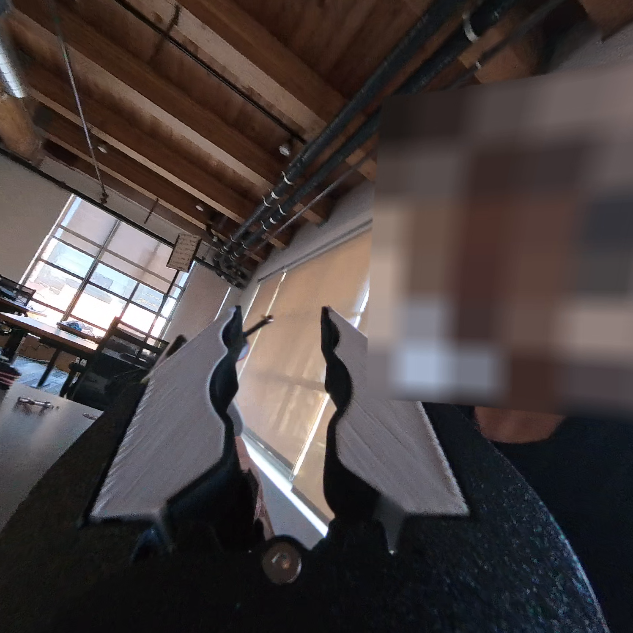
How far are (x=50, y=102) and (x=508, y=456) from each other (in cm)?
574.8

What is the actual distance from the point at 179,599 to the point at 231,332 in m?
0.080

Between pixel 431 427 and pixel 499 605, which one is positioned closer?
pixel 499 605

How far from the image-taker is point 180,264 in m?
2.792

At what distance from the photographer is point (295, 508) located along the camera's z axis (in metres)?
2.186

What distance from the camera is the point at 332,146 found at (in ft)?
10.804

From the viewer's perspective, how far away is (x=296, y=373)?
3276 millimetres

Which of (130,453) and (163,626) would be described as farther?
(130,453)

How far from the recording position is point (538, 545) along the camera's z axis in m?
0.058

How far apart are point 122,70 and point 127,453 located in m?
4.430

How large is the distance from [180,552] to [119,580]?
0.012 m

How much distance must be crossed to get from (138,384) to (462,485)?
81mm

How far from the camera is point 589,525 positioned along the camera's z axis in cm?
27.4

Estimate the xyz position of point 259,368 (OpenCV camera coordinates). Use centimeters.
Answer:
(-76.3, 69.4, 422.5)

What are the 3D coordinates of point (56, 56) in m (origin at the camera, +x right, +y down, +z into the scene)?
(-2.909, -2.833, 3.751)

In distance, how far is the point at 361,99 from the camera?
94.12 inches

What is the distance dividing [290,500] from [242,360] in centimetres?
281.5

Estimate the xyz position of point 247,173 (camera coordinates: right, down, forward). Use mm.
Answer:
(-828, -1584, 3944)

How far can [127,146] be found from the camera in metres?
4.379

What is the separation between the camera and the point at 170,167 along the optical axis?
4.609 meters
